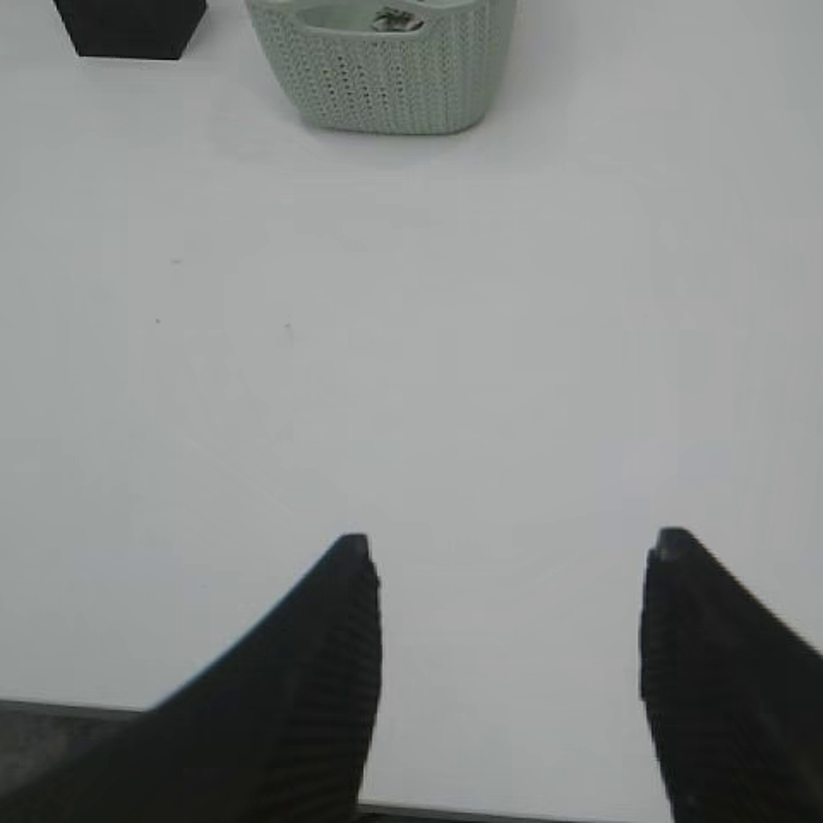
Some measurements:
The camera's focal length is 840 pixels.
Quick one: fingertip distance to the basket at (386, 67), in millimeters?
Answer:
415
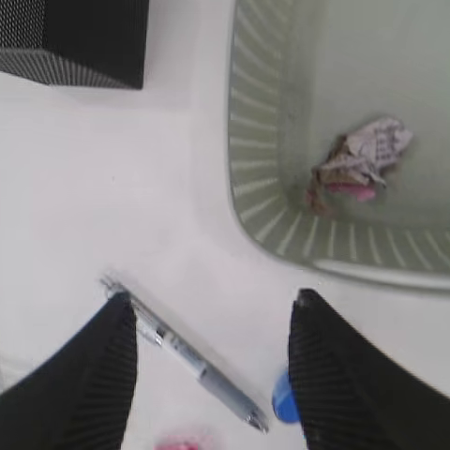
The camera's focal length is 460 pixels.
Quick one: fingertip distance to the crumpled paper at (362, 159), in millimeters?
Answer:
166
